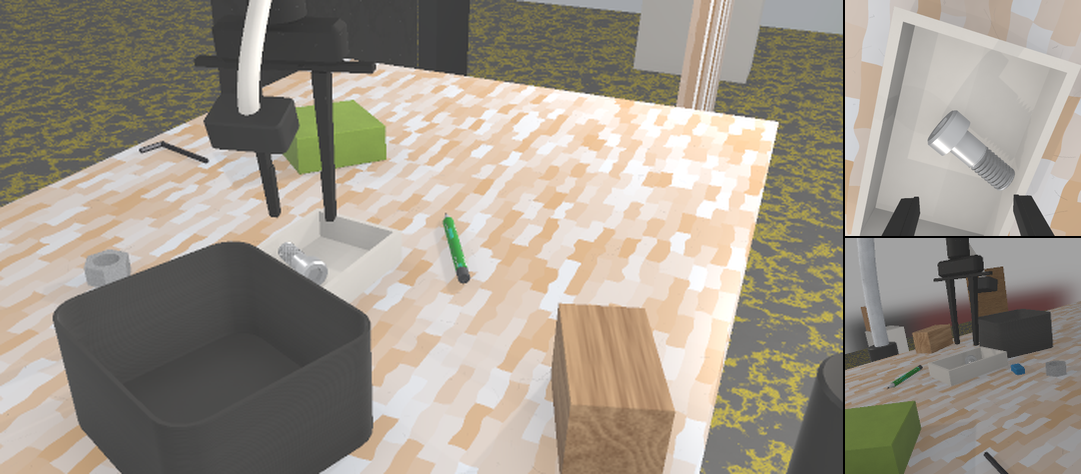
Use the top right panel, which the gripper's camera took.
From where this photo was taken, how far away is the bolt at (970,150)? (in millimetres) 136
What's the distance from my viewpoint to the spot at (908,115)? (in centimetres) 15.1
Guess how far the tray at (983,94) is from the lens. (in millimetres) 146
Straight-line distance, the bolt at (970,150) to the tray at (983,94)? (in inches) 1.3
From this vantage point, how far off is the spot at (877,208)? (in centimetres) 17.3
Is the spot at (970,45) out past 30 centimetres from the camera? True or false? false
